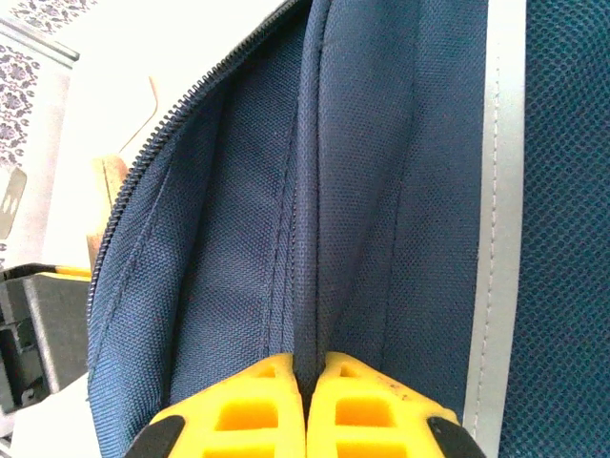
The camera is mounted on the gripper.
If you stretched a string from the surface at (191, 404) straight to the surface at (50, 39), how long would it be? 894 mm
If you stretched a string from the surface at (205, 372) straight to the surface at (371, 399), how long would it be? 52 mm
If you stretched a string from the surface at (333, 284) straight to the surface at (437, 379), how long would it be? 49 mm
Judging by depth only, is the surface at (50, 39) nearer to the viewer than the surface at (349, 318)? No
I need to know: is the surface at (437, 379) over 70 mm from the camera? Yes
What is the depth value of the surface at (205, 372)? 103 mm
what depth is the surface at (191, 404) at 68 mm
